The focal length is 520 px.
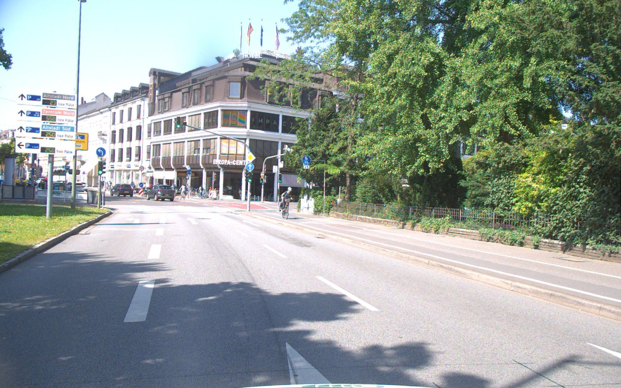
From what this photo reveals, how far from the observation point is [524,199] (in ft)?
54.6

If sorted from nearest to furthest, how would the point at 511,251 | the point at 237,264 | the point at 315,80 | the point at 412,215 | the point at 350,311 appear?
1. the point at 350,311
2. the point at 237,264
3. the point at 511,251
4. the point at 412,215
5. the point at 315,80

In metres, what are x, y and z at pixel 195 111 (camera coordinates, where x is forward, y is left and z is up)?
(68.89, 15.86, 10.00)

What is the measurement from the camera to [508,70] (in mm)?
18033

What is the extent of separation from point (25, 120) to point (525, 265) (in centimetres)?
1866

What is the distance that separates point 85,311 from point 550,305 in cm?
669

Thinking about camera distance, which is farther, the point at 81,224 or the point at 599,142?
the point at 81,224

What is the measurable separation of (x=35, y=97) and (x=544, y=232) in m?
19.0

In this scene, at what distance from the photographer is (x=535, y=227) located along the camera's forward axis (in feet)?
51.8

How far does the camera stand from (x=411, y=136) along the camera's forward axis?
21.0 meters

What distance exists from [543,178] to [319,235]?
858cm

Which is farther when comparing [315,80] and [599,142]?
[315,80]

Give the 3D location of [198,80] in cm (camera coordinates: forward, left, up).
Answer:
(7667, 1717, 1544)

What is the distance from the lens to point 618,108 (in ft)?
39.1

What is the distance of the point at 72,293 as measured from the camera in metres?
7.84

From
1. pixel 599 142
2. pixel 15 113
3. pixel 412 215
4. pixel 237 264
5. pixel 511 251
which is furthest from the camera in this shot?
pixel 412 215

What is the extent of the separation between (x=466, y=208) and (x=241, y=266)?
38.2ft

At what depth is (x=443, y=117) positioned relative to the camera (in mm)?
20338

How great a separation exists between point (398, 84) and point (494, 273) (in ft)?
42.0

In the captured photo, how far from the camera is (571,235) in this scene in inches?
567

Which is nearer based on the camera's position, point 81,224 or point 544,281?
point 544,281

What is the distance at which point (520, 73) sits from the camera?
57.9ft

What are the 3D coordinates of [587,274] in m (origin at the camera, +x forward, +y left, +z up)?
(10.51, -5.46, -1.60)
